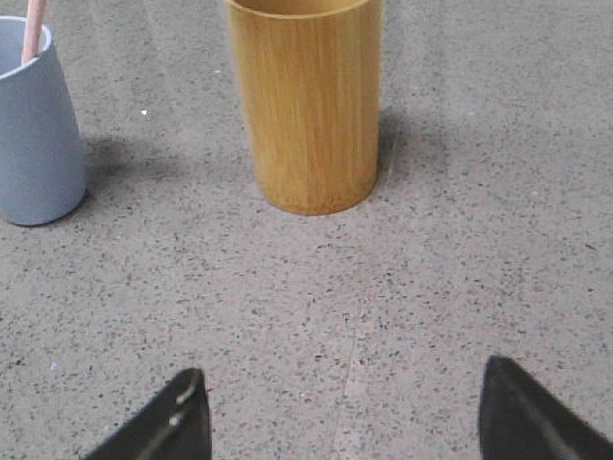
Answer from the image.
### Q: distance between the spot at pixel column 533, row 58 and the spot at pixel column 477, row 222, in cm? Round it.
20 cm

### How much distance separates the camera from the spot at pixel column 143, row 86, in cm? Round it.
52 cm

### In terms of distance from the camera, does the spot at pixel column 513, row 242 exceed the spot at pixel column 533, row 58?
Nope

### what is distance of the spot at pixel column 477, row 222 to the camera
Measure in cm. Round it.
38 cm

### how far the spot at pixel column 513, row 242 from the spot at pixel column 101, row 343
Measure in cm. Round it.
23 cm

